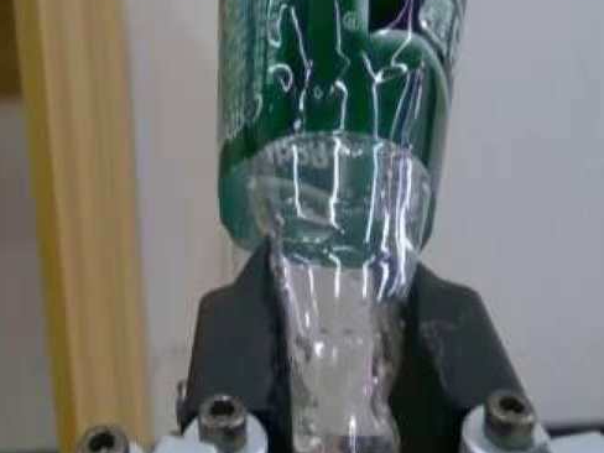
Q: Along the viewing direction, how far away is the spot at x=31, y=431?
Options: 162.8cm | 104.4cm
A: 104.4cm
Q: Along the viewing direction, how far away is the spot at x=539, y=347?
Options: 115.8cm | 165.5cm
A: 115.8cm
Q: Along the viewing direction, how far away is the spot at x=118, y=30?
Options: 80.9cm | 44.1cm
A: 80.9cm
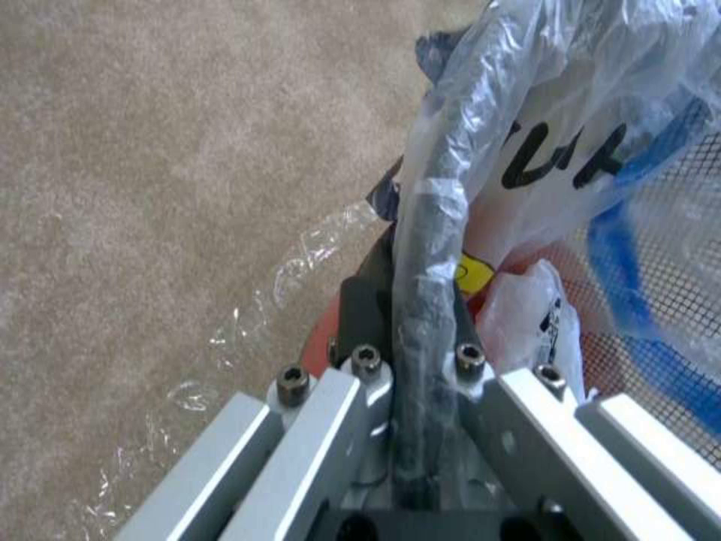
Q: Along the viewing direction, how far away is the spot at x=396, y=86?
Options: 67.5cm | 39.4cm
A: 67.5cm
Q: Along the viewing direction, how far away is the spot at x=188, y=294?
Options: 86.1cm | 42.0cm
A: 42.0cm
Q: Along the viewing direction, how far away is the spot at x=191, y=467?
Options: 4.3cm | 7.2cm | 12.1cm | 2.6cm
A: 7.2cm
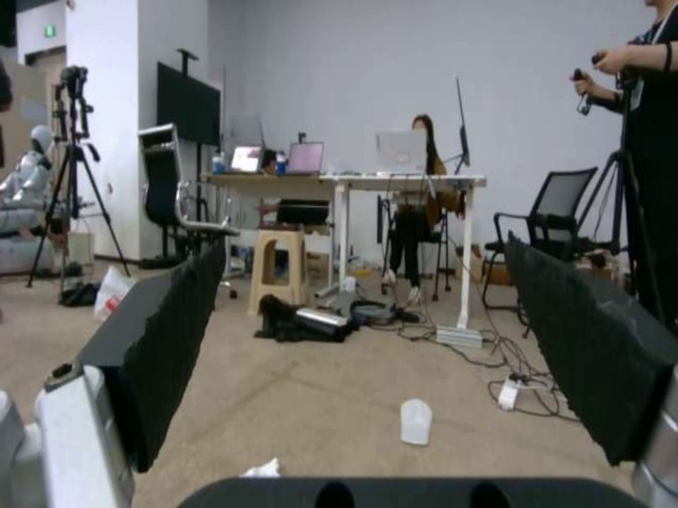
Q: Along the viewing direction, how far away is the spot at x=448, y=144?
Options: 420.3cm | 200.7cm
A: 420.3cm
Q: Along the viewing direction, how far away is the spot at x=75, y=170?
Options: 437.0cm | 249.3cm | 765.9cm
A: 249.3cm
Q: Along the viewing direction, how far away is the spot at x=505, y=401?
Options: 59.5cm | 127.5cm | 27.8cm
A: 127.5cm
